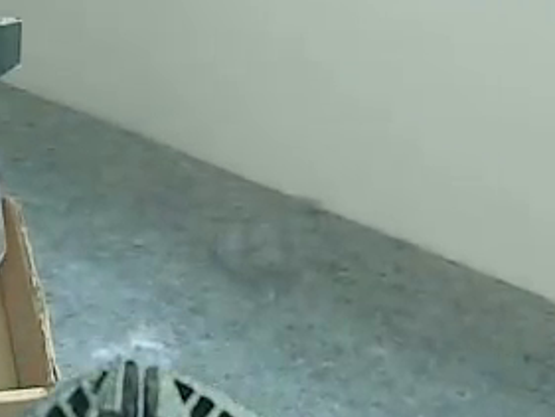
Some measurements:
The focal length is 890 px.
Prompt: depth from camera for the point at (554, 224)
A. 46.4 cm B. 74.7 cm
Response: A.

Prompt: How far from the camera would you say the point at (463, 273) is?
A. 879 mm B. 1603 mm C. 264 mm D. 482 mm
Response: D.

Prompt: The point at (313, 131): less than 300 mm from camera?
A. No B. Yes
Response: A.

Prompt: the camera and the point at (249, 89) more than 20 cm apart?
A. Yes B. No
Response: A.

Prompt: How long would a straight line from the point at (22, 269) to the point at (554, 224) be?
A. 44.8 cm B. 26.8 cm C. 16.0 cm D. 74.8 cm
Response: B.

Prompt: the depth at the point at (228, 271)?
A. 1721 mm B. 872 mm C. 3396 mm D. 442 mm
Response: D.

